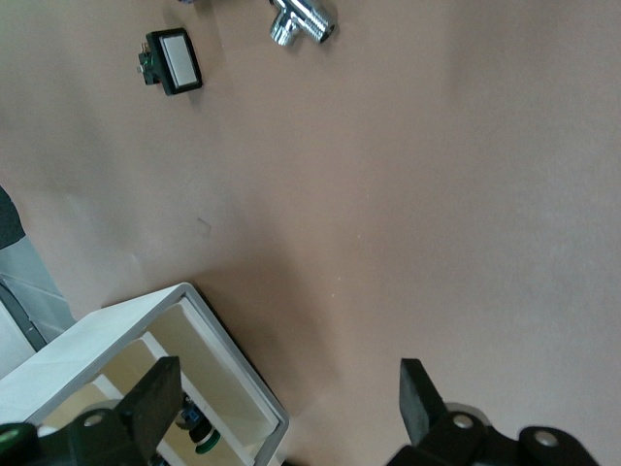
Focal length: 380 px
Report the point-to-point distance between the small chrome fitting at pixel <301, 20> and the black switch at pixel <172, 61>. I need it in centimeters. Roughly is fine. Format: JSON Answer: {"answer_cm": 13}
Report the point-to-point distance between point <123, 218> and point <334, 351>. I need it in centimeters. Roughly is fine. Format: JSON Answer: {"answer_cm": 35}
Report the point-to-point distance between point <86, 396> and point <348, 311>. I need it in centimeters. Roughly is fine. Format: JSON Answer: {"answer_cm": 31}
